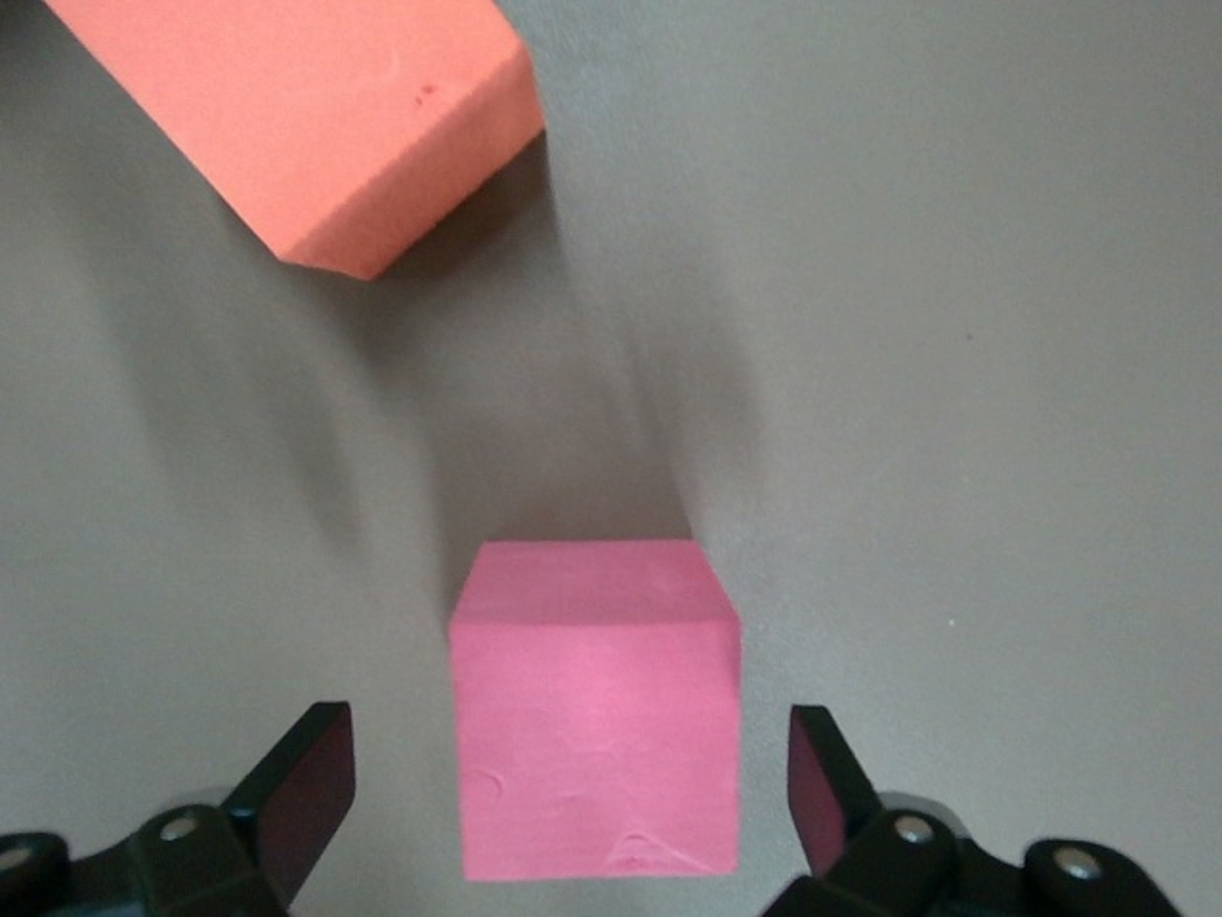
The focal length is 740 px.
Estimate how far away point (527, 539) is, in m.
0.206
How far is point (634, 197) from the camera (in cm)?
19.1
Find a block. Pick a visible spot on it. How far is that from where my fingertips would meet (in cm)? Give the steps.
Where the fingertips would meet: pixel (570, 746), depth ~ 16.4 cm
Block: pixel (596, 650), depth ~ 14.9 cm
Ahead = object depth - fingertip depth = 14.9 - 16.4 = -1.5 cm
Right of the fingertips ~ 0.6 cm
Down from the fingertips ~ -2.5 cm
Distance = sqrt(ahead**2 + right**2 + down**2) = sqrt((-1.5)**2 + 0.6**2 + (-2.5)**2) = 3.0 cm
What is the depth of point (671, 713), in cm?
15.2
